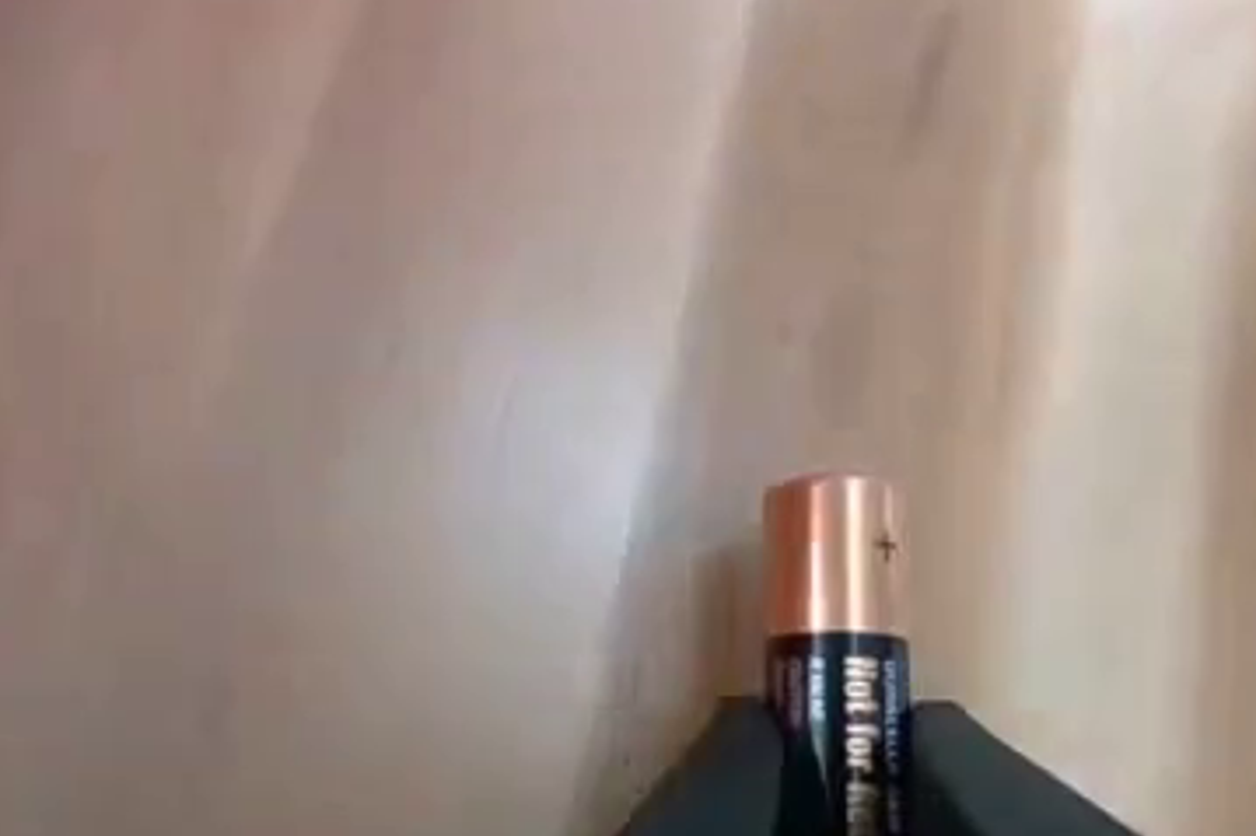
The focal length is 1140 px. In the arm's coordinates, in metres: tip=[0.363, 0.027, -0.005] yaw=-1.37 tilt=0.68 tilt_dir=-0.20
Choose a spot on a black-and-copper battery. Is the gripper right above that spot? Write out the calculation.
Black-and-copper battery: at (837, 666)
Spot straight below the gripper: (823, 770)
Error right in the image ≈ -0.007 m
Error up in the image ≈ 0.006 m
Image right, in the arm's axes = (cos(yaw), sin(yaw)) = (cos(-1.37), sin(-1.37)) = (0.199, -0.980)
Image up, in the arm's axes = (-sin(yaw), cos(yaw)) = (0.980, 0.199)
Move = error right × image right + error up × image up = -0.007 × (0.199, -0.980) + 0.006 × (0.980, 0.199) = (0.004, 0.008) m
Goal = tip + move = (0.363, 0.027) + (0.004, 0.008) = (0.367, 0.035) m
Distance to move = √(0.004² + 0.008²) = 0.009 m
Lined up (within 0.02 m)? 0.009 < 0.02, so yes
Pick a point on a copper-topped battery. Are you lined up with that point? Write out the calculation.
Copper-topped battery: at (830, 508)
Spot straight below the gripper: (823, 770)
Error right in the image ≈ -0.008 m
Error up in the image ≈ 0.020 m
Image right, in the arm's axes = (cos(yaw), sin(yaw)) = (cos(-1.37), sin(-1.37)) = (0.199, -0.980)
Image up, in the arm's axes = (-sin(yaw), cos(yaw)) = (0.980, 0.199)
Move = error right × image right + error up × image up = -0.008 × (0.199, -0.980) + 0.020 × (0.980, 0.199) = (0.018, 0.012) m
Goal = tip + move = (0.363, 0.027) + (0.018, 0.012) = (0.381, 0.039) m
Distance to move = √(0.018² + 0.012²) = 0.022 m
Lined up (within 0.02 m)? 0.022 ≥ 0.02, so no
